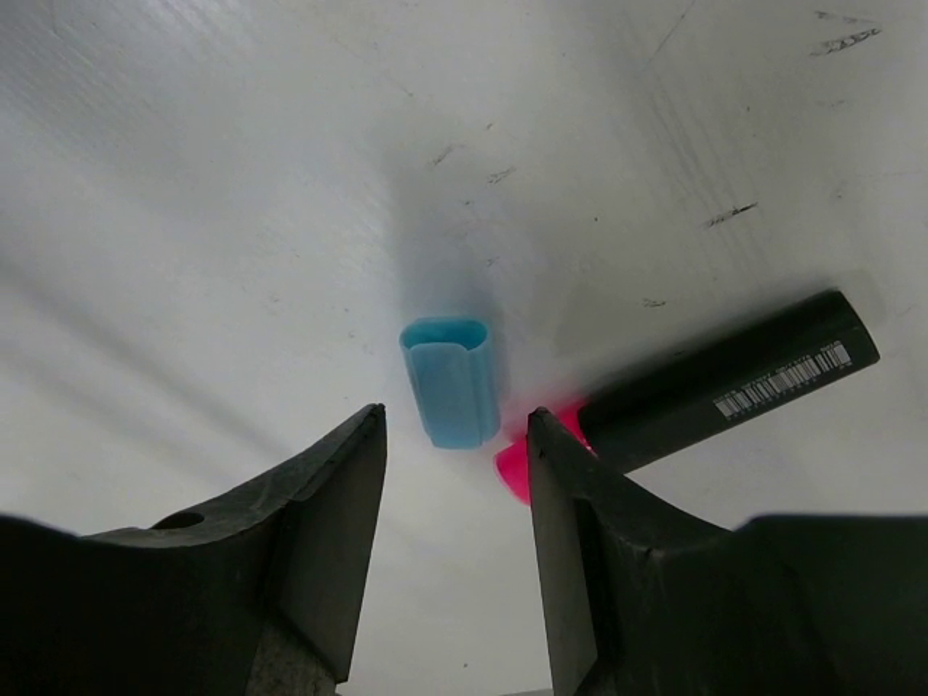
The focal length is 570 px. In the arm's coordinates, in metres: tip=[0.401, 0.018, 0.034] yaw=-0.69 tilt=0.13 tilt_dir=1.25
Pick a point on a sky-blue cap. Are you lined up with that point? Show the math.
Sky-blue cap: pixel (445, 351)
Going straight down, the gripper lands at: (455, 409)
Error right in the image ≈ -0.002 m
Error up in the image ≈ 0.020 m
Image right, in the arm's axes = (cos(yaw), sin(yaw)) = (cos(-0.69), sin(-0.69)) = (0.771, -0.637)
Image up, in the arm's axes = (-sin(yaw), cos(yaw)) = (0.637, 0.771)
Move = error right * image right + error up * image up = -0.002 * (0.771, -0.637) + 0.020 * (0.637, 0.771) = (0.011, 0.017) m
Goal = tip + move = (0.401, 0.018) + (0.011, 0.017) = (0.412, 0.035) m
Length of the move = sqrt(0.011^2 + 0.017^2) = 0.02025 m
Lined up (within 0.02 m)? 0.02025 >= 0.02, so no
